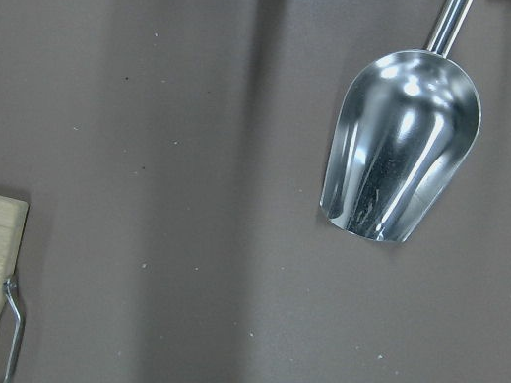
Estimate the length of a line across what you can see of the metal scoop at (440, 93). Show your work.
Physical span: about 8.4 cm
Edge pixels: (384, 56), (480, 120)
Apparent span = sqrt((480 - 384)^2 + (120 - 56)^2) = 115 px
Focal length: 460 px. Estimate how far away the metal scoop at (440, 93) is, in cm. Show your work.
Distance = focal length * physical span / apparent span = 460 * 8.4 / 115 = 33.6 cm
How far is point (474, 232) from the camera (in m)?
0.364
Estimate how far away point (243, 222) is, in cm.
37.3
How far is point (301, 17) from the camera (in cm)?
37.8
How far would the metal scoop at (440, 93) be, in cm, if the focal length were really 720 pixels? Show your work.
Distance = focal length * physical span / apparent span = 720 * 8.4 / 115 = 52.6 cm
